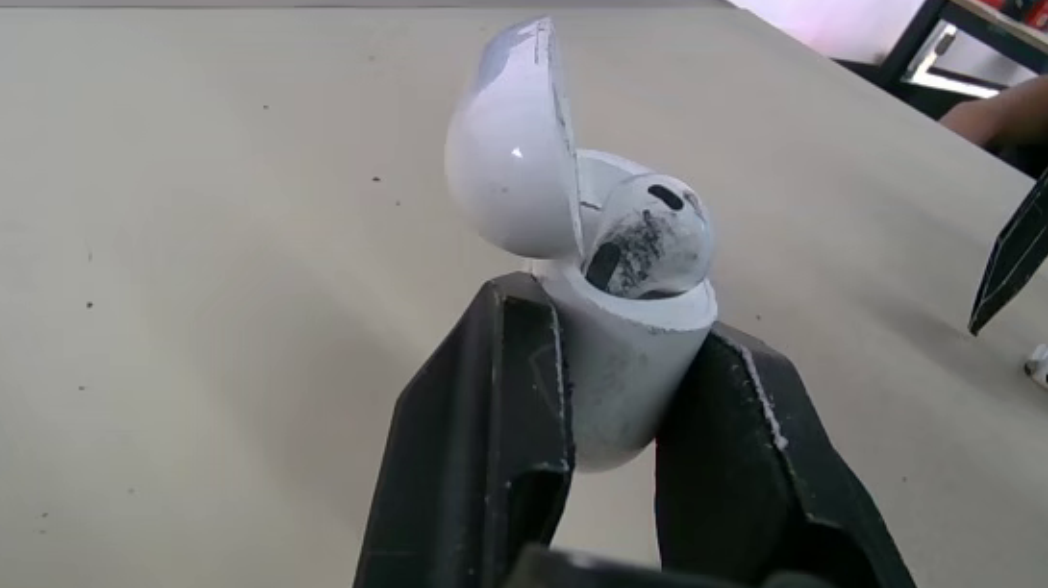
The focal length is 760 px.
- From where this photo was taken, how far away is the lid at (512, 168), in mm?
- 70 mm
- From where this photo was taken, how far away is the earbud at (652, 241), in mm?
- 75 mm
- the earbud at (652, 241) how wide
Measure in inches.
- 0.5 in
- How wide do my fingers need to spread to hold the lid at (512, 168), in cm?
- 1.2 cm
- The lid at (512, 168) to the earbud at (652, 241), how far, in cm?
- 1.6 cm
